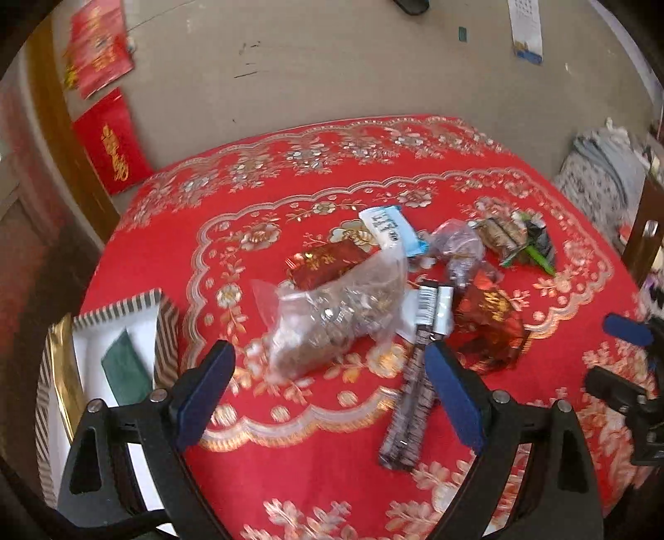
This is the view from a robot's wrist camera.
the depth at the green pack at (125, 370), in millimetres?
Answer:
170 mm
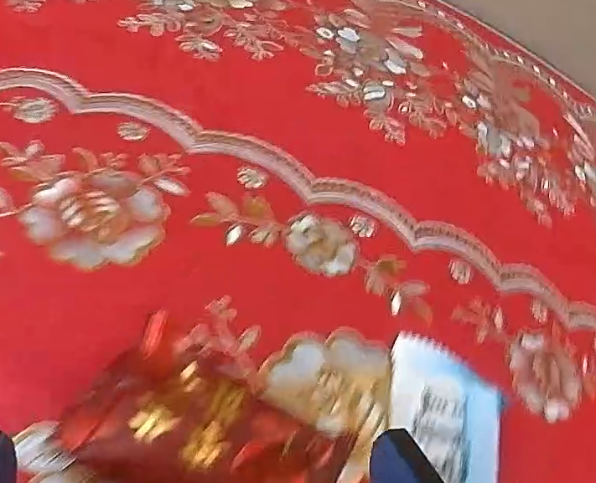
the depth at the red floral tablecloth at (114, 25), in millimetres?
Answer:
240 mm
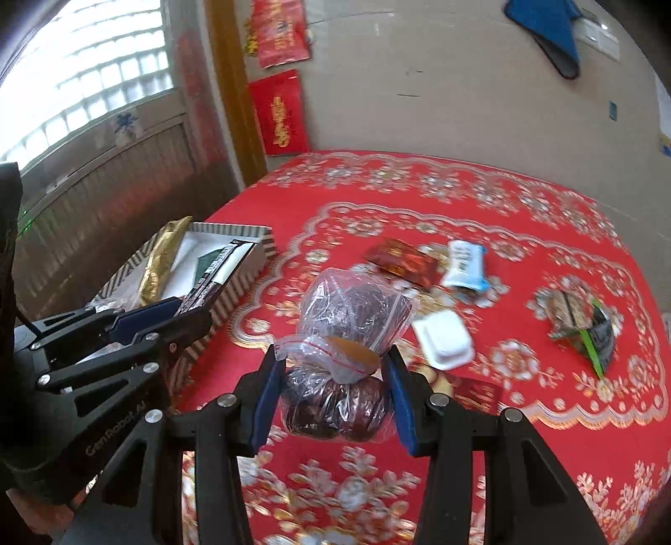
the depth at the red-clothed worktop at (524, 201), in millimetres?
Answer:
371 mm
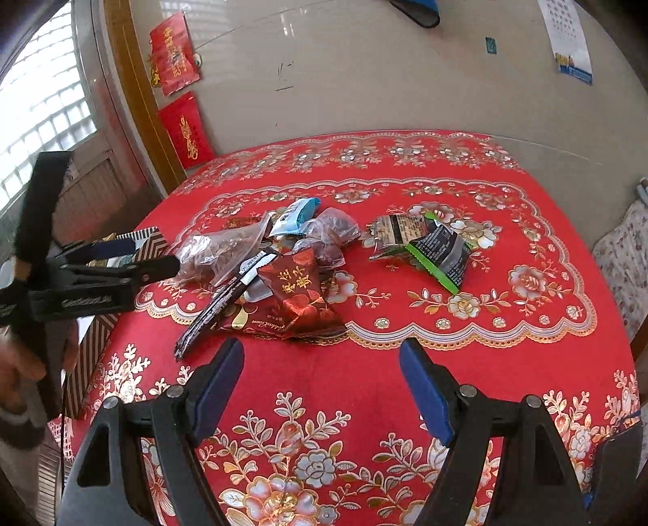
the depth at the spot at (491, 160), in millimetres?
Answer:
364 mm
